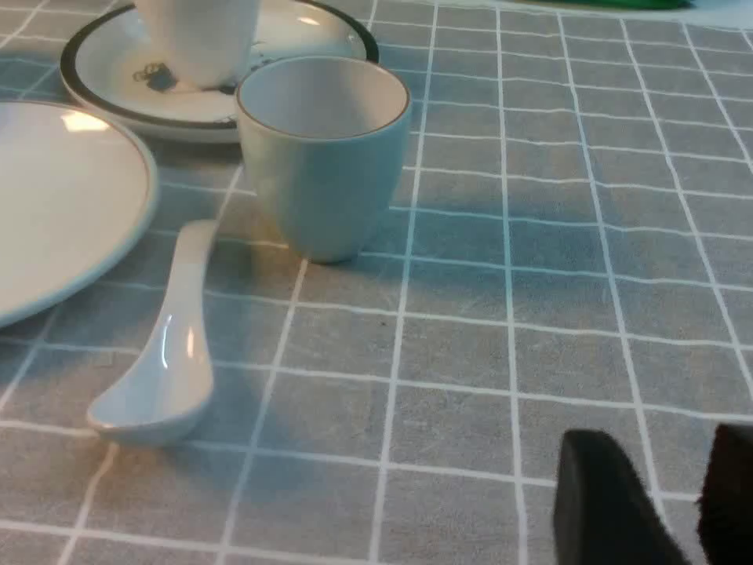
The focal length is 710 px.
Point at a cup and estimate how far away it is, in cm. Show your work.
Position in the image: (321, 104)
Edge pixels: (321, 55), (331, 261)
Size in pixels = sqrt((331 - 321)**2 + (261 - 55)**2) = 206 px
Real size ~ 9.4 cm
Distance = focal length * real size / size in pixels = 710 * 9.4 / 206 = 32.4 cm
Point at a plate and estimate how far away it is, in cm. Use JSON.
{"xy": [24, 183], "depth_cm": 35.6}
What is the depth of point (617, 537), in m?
0.081
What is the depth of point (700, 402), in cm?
28.9
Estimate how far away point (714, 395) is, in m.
0.292
